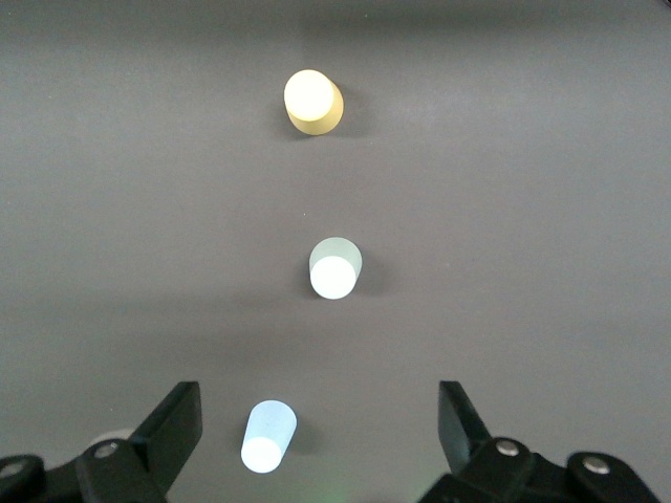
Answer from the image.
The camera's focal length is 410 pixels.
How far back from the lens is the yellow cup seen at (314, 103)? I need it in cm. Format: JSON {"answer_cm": 47}
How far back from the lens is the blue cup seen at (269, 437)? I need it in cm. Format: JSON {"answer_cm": 57}
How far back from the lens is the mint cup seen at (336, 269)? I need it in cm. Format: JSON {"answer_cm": 49}
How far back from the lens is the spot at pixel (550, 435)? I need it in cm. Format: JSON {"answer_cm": 64}
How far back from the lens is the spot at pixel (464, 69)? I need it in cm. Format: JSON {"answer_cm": 53}
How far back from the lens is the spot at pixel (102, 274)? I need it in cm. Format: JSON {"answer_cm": 61}
